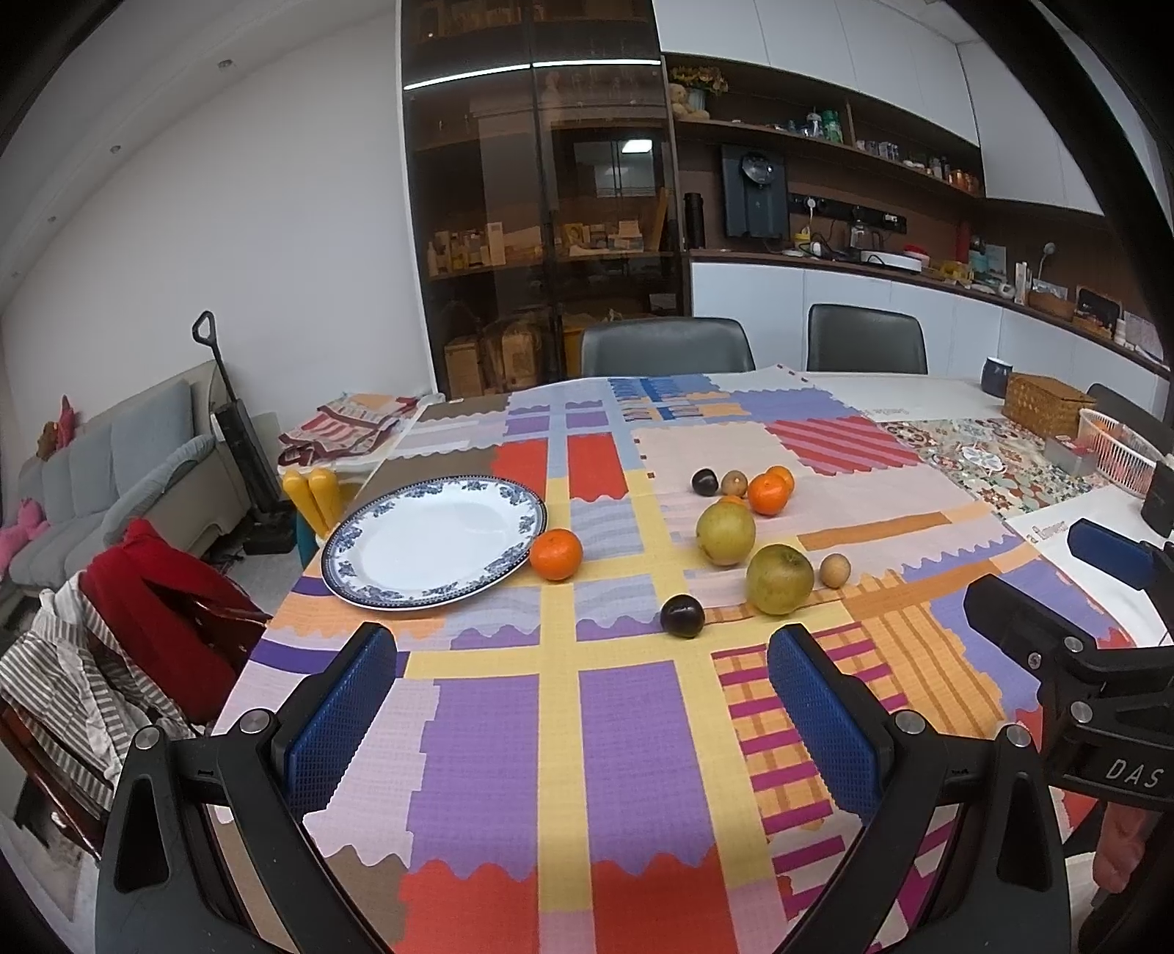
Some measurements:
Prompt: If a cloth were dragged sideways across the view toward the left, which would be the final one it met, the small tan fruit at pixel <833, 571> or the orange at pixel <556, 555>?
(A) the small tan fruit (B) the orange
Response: (B) the orange

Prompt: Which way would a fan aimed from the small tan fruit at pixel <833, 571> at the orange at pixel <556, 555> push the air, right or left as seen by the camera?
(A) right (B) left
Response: (B) left

